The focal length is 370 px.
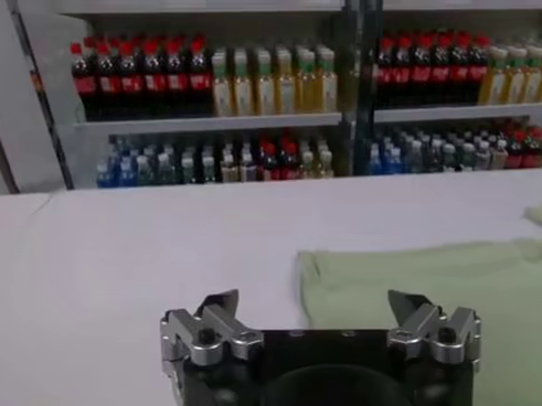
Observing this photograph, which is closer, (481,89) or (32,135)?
(481,89)

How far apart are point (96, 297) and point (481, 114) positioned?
138.0 centimetres

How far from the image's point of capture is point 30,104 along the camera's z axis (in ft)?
5.808

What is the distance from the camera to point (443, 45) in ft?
4.020

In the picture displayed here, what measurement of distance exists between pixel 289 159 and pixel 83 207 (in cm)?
86.6

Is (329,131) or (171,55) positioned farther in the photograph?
(329,131)

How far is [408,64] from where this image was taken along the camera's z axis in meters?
1.232

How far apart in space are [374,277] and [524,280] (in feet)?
0.526

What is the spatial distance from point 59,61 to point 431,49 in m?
1.225

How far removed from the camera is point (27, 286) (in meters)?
0.397

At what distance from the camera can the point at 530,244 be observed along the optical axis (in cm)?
42.7

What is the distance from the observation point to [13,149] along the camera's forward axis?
1867 mm

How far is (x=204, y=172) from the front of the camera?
1358 mm

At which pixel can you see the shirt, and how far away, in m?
[490,287], 0.364 m

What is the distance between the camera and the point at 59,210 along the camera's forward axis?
0.538 metres

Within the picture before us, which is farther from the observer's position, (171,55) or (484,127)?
(484,127)

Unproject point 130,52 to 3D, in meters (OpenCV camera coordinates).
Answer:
(-0.439, -0.473, 1.176)

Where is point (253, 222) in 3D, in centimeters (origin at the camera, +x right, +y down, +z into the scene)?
(-2.3, 2.6, 49.4)
